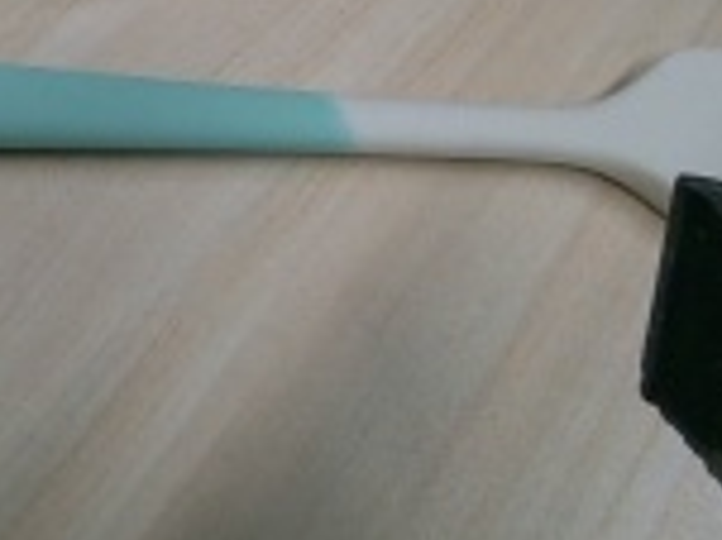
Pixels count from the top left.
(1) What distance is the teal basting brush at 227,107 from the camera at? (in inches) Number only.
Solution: 5.9
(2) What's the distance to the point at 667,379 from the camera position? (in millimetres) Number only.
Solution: 103
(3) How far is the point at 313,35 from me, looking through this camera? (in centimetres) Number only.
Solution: 16.6
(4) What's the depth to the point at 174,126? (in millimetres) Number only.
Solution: 147
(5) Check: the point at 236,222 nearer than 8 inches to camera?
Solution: yes
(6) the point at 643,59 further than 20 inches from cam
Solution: no
